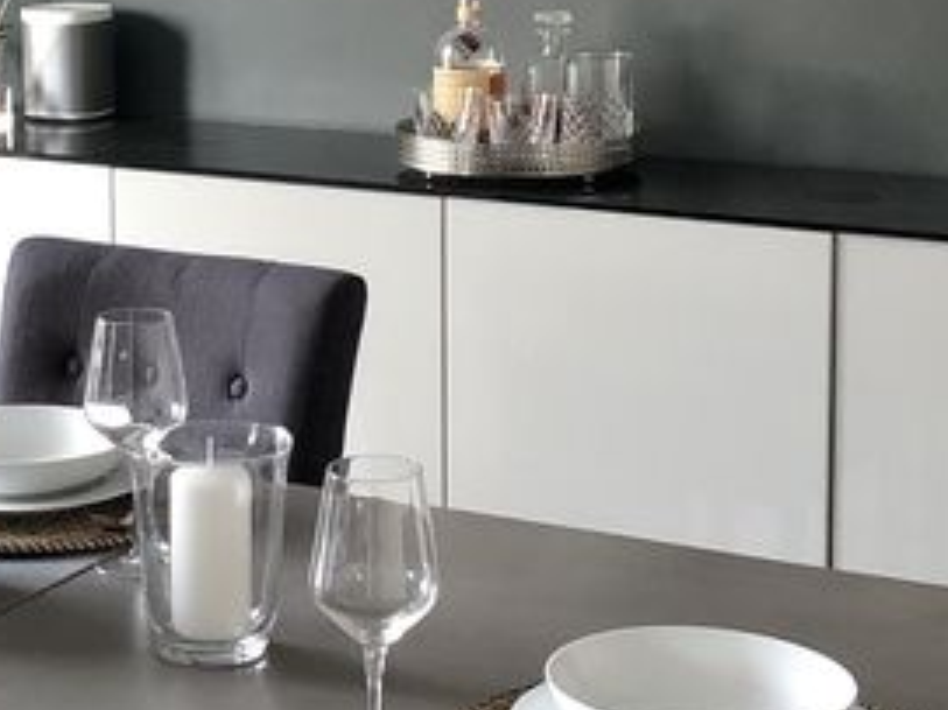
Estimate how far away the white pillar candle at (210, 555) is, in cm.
226.6
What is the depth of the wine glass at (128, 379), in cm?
241.6
